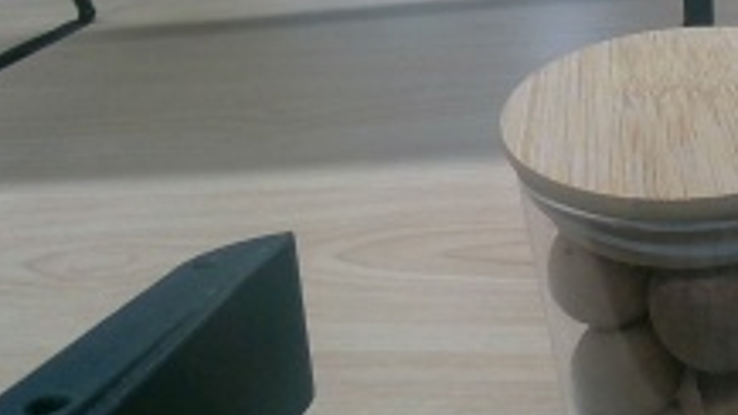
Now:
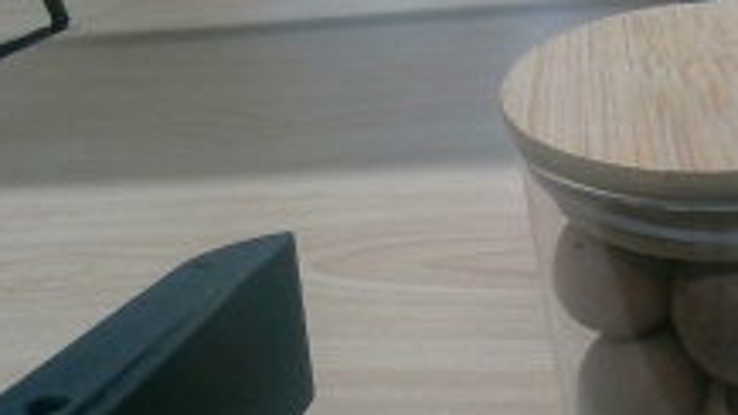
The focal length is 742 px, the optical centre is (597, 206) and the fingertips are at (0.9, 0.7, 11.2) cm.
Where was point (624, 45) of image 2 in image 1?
[608, 74]
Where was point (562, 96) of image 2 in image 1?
[552, 125]
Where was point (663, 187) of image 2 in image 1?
[631, 212]
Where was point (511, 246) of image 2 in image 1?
[520, 237]
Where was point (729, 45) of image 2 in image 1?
[699, 76]
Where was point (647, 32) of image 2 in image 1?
[630, 60]
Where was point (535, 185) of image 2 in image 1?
[529, 202]
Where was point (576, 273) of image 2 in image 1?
[567, 275]
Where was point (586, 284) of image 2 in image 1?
[575, 284]
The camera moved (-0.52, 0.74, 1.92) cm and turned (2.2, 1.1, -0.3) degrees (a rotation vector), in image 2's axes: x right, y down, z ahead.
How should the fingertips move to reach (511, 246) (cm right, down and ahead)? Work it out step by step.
Same point in image 1: (520, 237)
Lens distortion: small
Corrected for the turn = (520, 237) rotated by (-2.2, -1.1, 0.3) degrees = (505, 265)
Parallax in y = 265 − 246 = 19 px
Pixels from centre = 265 − 206 = 59 px
Depth = (focal length × move down − pixels from centre × move ahead) ÷ parallax = (742 × 0.74 − 59 × 1.92) ÷ 19 = (549.08 − 113.28) ÷ 19 = 435.8 ÷ 19 = 22.9 cm
Right of the camera = (x − centre x) × depth ÷ focal length = (511 − 597) × 22.9 ÷ 742 = -2.7 cm
Down from the camera = (y − centre y) × depth ÷ focal length = (246 − 206) × 22.9 ÷ 742 = 1.2 cm
From the fingertips = (right, down, depth) − fingertips = (-2.7, 1.2, 22.9) − (0.9, 0.7, 11.2) = (-3.6, 0.5, 11.7) cm
Is that point where the fingertips would close? no
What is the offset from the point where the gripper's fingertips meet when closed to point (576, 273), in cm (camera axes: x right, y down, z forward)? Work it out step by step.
Same point in image 1: (567, 275)
Lens distortion: small
Corrected for the turn = (567, 275) rotated by (-2.2, -1.1, 0.3) degrees = (552, 304)
Parallax in y = 304 − 273 = 31 px
Pixels from centre = 304 − 206 = 98 px
Depth = (focal length × move down − pixels from centre × move ahead) ÷ parallax = (742 × 0.74 − 98 × 1.92) ÷ 31 = (549.08 − 188.16) ÷ 31 = 360.92 ÷ 31 = 11.6 cm
Right of the camera = (x − centre x) × depth ÷ focal length = (576 − 597) × 11.6 ÷ 742 = -0.3 cm
Down from the camera = (y − centre y) × depth ÷ focal length = (273 − 206) × 11.6 ÷ 742 = 1.0 cm
From the fingertips = (right, down, depth) − fingertips = (-0.3, 1.0, 11.6) − (0.9, 0.7, 11.2) = (-1.2, 0.3, 0.4) cm
Is that point where the fingertips would close? yes
